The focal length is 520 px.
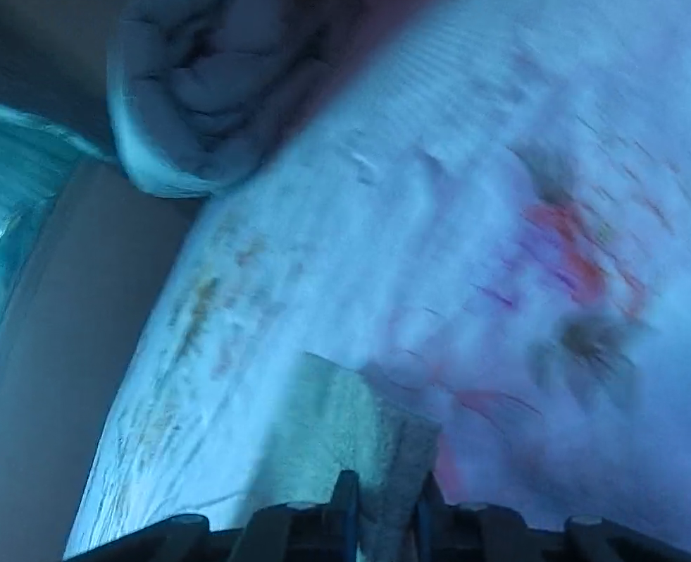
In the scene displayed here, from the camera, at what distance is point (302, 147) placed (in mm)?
611

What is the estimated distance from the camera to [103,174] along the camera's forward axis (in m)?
1.616

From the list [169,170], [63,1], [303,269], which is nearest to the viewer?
[303,269]

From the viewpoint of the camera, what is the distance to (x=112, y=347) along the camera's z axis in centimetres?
159.5

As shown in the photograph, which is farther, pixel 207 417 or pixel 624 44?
pixel 207 417

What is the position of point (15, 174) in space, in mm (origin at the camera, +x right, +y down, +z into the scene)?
(-1319, -471, 1758)

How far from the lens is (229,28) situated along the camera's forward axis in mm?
735

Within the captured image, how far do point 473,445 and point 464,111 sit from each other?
0.698 ft

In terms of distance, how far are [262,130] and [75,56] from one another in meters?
1.162

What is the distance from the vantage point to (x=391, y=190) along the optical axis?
0.326m

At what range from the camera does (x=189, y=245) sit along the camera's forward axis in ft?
3.819

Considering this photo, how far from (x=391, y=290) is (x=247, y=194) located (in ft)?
1.825

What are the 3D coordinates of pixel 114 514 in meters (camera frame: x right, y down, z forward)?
(-0.325, 0.305, 0.613)

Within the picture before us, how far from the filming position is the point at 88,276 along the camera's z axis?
1.586 m

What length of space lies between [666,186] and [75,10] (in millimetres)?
1918

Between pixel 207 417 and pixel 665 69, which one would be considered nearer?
pixel 665 69

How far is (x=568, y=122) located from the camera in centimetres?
20.6

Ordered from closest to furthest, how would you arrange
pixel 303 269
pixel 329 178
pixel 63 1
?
pixel 303 269, pixel 329 178, pixel 63 1

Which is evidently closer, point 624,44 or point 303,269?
point 624,44

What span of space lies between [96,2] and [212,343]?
1.613m

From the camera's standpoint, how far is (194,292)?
0.760m

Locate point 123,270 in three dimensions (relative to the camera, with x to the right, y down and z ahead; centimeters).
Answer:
(-73.7, -5.3, 162.9)

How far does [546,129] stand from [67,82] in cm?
169.6
